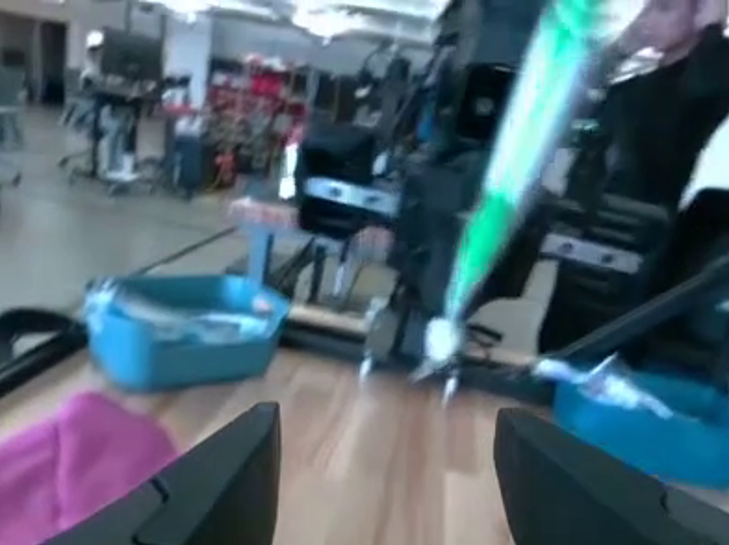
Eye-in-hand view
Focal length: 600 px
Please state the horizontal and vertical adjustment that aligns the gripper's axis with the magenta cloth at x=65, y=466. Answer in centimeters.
The gripper should go 21.4 cm left and 18.8 cm down.
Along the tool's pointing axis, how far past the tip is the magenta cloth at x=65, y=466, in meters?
0.291 m forward.
